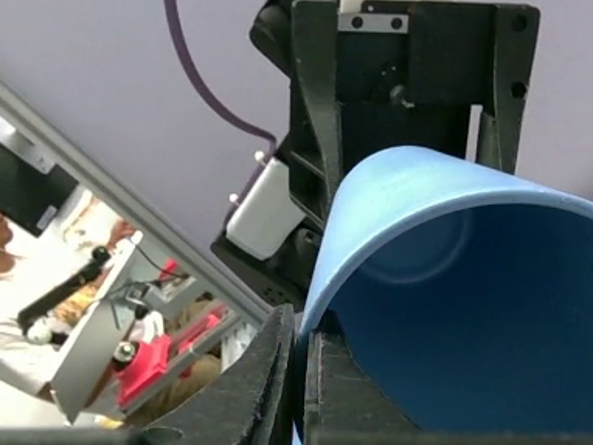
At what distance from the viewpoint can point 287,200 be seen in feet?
1.809

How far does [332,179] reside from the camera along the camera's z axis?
10.71 inches

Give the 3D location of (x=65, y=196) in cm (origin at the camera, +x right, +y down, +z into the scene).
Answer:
(-33.7, -3.8, 91.1)

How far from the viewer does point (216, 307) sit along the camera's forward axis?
1.485m

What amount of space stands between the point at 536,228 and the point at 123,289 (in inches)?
36.73

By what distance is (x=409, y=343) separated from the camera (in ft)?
0.691

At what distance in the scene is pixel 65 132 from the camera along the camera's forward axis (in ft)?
2.602

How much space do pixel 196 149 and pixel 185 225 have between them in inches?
4.42

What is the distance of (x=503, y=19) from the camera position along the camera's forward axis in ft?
0.936

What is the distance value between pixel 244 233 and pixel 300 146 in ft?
1.015

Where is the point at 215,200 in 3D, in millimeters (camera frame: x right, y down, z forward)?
(-111, -29, 850)

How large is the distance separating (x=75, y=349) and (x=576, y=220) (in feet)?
2.983

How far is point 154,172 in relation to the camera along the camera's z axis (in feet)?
2.708

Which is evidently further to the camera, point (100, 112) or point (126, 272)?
point (126, 272)

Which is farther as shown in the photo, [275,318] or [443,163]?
[443,163]

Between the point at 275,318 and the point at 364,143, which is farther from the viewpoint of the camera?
the point at 364,143

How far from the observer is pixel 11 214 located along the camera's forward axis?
0.839 meters

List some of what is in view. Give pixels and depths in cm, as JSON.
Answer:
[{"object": "tumbler", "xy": [502, 296], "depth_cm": 20.2}]
